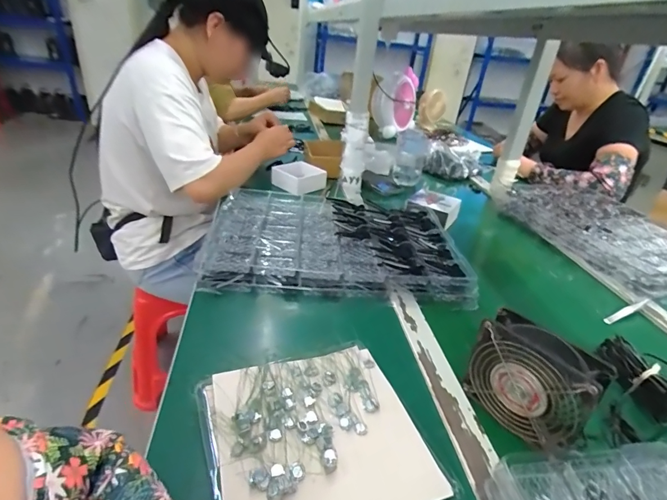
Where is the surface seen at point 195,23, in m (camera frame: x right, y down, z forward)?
(-0.368, -0.604, 1.009)

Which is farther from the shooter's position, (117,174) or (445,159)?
(445,159)

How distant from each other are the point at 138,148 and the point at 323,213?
1.463ft

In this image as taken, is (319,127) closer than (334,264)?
No

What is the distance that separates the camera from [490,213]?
1109 millimetres

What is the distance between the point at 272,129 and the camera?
106.8 centimetres

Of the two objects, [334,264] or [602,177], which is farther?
[602,177]

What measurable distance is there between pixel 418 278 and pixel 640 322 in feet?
1.391

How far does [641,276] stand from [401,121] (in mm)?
1332

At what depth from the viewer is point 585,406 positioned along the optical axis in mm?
354

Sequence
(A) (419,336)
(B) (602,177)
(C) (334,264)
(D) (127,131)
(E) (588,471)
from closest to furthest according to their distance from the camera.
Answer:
1. (E) (588,471)
2. (A) (419,336)
3. (C) (334,264)
4. (D) (127,131)
5. (B) (602,177)

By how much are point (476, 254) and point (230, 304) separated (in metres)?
0.993

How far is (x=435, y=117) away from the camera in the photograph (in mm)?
1853

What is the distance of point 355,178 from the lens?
1.017 m

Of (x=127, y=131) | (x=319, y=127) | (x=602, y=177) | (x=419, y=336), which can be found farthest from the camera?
(x=319, y=127)

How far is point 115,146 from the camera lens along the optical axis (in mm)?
887

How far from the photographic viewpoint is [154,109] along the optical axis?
0.850 m

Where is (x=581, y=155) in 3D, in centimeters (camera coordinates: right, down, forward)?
(85.9, -32.9, 131.2)

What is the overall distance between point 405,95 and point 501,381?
5.178 feet

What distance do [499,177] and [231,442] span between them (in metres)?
1.008

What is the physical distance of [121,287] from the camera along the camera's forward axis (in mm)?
1834

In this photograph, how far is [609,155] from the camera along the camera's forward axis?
114.7cm

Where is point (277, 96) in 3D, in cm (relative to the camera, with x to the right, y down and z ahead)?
(-26.5, -72.5, 178.9)
